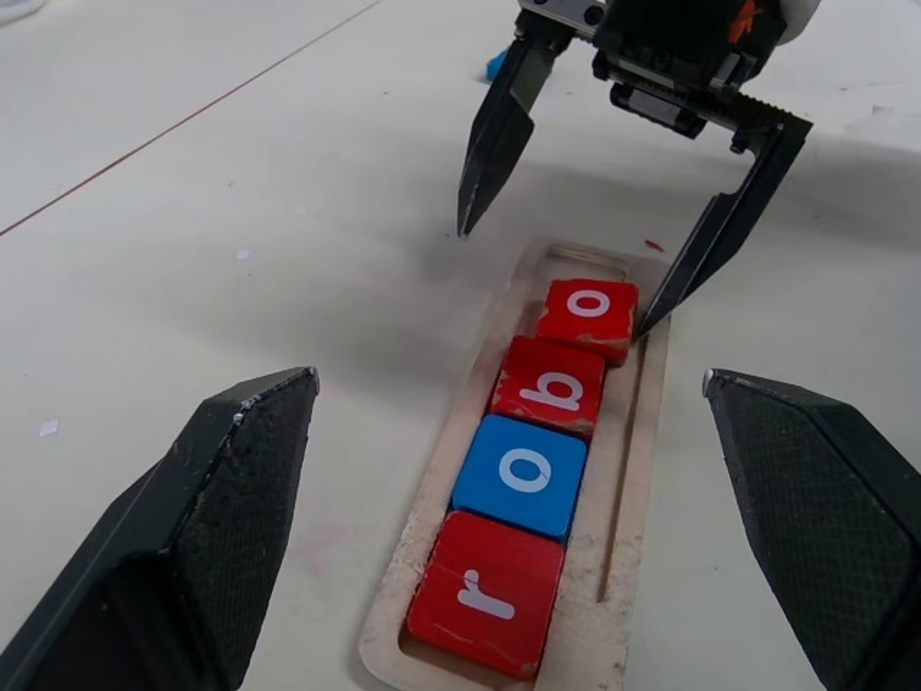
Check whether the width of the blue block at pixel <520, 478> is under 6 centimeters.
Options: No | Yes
Yes
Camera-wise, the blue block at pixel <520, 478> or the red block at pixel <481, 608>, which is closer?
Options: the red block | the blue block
the red block
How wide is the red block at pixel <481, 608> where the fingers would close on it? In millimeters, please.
30 millimeters
